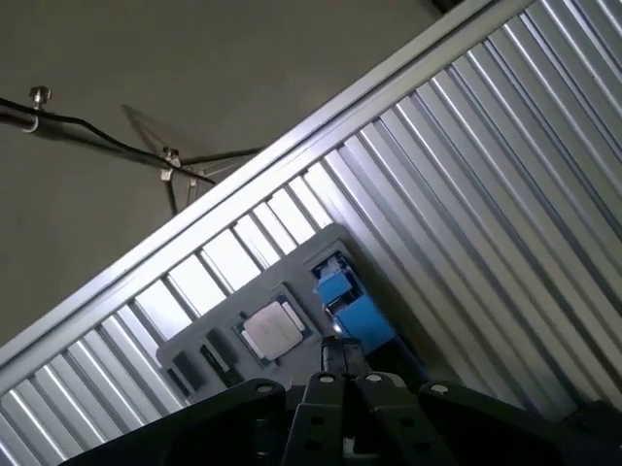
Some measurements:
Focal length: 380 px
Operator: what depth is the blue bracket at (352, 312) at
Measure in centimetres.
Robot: 18.7
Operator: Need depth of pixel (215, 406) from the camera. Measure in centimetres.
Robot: 9.2
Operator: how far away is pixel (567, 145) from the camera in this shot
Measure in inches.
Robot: 13.4
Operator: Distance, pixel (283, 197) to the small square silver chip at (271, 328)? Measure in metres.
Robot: 0.116
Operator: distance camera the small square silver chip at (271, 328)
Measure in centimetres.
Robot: 32.8
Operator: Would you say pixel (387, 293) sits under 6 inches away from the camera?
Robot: No
